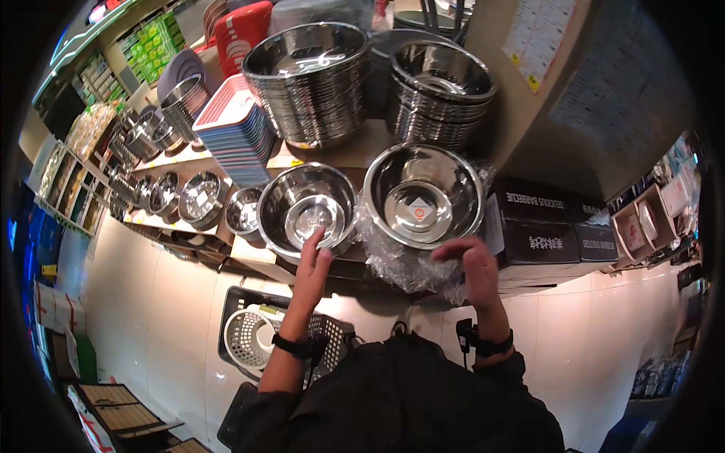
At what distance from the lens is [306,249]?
39.9 cm

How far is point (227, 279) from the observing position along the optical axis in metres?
1.393

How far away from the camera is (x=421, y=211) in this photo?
505 mm

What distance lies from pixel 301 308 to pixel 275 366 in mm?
126

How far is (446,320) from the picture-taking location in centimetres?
126.0

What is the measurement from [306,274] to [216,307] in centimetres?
143.4

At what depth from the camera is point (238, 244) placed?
77.9 cm

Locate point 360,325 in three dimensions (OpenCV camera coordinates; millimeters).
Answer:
(-13, 607, 1281)

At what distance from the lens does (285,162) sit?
619mm

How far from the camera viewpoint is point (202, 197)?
2.295 ft

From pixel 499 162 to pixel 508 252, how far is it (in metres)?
0.191

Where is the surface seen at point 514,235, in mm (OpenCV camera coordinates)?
(308, 24, 401)

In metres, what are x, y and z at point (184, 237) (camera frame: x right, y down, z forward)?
(-0.936, 0.072, 0.952)

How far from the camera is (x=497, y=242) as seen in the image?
0.425 metres

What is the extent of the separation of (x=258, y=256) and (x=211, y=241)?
412 mm

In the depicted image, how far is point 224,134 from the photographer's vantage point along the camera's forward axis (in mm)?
505

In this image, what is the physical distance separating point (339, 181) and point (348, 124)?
0.150 m

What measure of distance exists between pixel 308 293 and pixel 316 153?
410 millimetres
